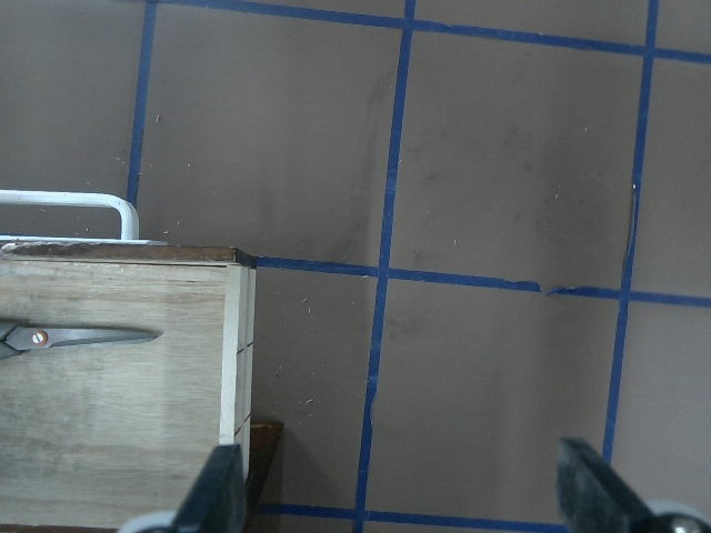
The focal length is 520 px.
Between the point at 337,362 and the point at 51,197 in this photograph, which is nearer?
the point at 51,197

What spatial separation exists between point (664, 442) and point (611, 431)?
0.056 m

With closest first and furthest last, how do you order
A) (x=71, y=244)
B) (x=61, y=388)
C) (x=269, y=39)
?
1. (x=71, y=244)
2. (x=61, y=388)
3. (x=269, y=39)

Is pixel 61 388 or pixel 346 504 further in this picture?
pixel 346 504

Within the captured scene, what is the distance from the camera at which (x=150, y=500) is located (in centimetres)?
36.7

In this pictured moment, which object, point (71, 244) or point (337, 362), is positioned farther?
point (337, 362)

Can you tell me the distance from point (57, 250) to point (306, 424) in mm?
283

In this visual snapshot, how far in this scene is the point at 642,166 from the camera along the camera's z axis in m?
0.500

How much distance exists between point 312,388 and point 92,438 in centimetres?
19.6

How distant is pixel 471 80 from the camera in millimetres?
492

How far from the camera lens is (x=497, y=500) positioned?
1.660 feet

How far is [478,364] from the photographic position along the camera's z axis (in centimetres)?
50.2

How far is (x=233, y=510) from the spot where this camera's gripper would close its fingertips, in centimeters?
5.2

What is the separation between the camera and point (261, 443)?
17.26 inches

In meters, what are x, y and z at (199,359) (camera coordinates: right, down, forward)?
(-0.113, 0.066, 0.371)

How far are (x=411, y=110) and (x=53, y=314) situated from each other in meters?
0.349

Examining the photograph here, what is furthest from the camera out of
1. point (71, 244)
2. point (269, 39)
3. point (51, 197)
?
point (269, 39)

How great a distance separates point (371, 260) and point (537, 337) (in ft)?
0.584

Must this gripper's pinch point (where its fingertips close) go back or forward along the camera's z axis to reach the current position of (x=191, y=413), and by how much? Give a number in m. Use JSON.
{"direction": "forward", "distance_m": 0.209}

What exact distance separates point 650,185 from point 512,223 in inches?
5.53

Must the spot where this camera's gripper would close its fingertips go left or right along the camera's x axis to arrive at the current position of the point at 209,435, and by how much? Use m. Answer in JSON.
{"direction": "left", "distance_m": 0.118}

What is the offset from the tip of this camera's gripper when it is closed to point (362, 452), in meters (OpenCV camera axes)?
(-0.006, 0.121, 0.341)

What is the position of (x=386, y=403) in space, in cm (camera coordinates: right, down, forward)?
(2.8, 13.1, 50.0)

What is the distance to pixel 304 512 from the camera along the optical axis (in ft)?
1.640

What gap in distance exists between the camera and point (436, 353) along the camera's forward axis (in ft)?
1.641

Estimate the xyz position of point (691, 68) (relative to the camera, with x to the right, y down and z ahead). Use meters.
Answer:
(0.326, -0.195, 0.498)

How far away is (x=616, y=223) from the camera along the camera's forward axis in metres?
0.501
